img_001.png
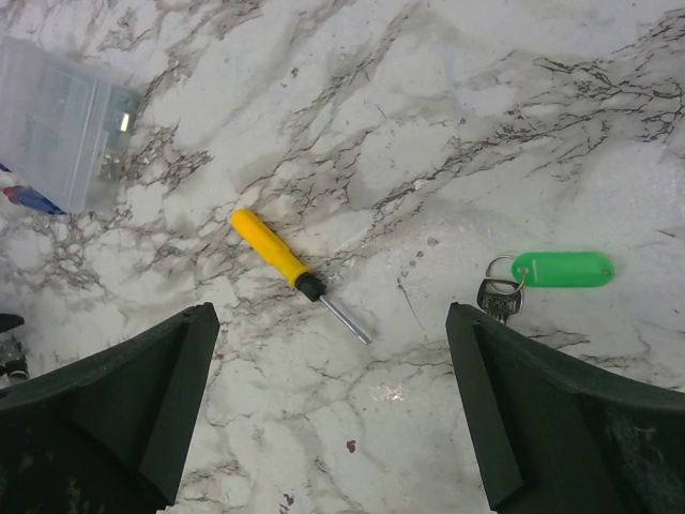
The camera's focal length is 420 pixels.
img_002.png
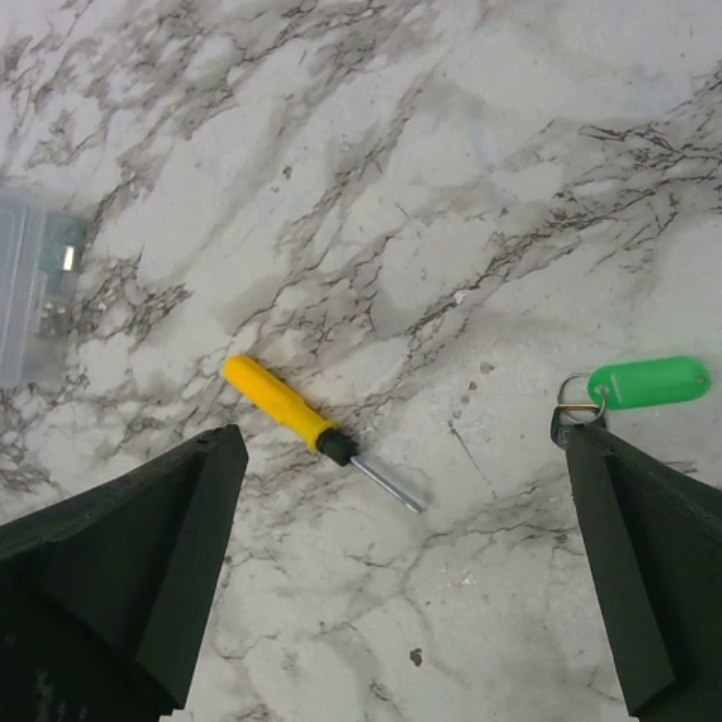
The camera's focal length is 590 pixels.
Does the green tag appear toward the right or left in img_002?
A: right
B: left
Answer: A
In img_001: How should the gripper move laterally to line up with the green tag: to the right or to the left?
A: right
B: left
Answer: A
